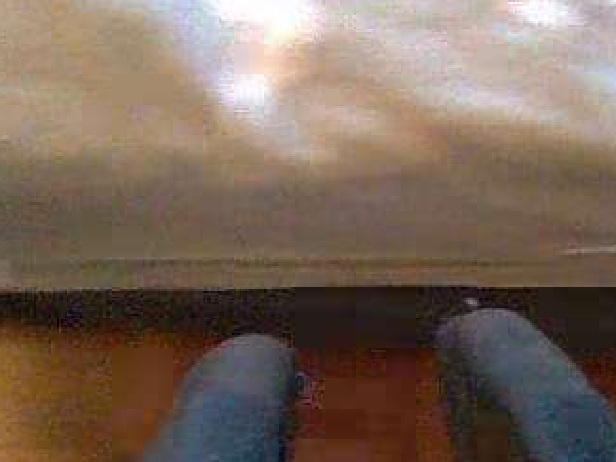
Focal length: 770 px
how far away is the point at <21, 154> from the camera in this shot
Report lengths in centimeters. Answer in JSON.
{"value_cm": 30.1}
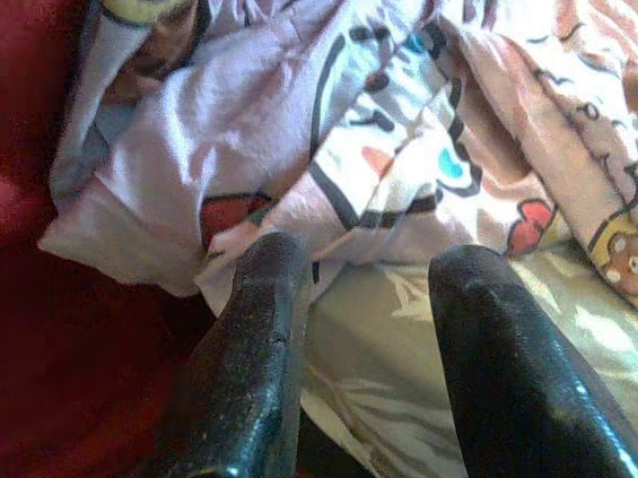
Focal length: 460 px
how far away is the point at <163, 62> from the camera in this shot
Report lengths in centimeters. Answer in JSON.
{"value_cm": 29.0}
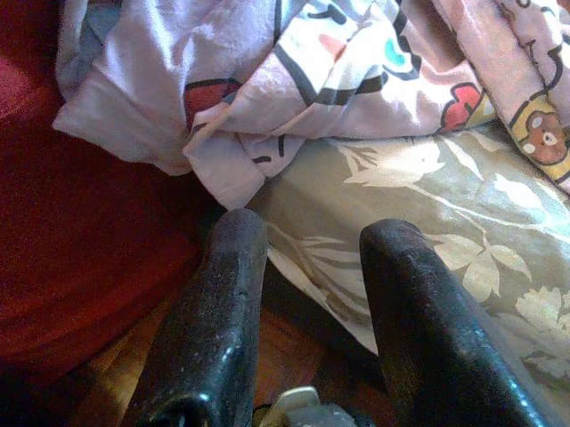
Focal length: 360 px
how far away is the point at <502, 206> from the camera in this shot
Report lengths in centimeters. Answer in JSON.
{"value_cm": 29.9}
